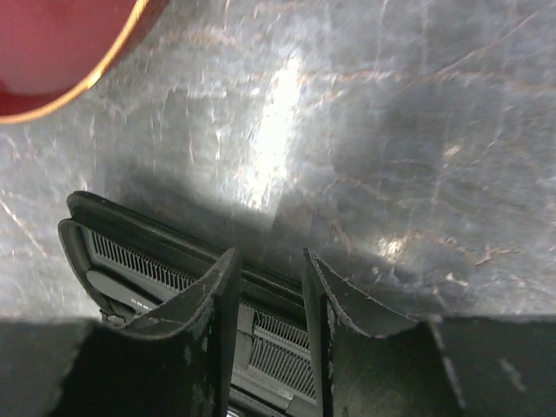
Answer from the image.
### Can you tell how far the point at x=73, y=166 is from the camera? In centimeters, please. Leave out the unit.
20.1

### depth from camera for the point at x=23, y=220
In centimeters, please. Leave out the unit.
24.5

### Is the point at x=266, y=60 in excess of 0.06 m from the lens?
yes

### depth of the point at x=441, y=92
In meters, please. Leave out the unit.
0.119

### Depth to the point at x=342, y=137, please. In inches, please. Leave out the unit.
5.4

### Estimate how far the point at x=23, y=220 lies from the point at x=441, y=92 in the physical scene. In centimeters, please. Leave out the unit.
27.7

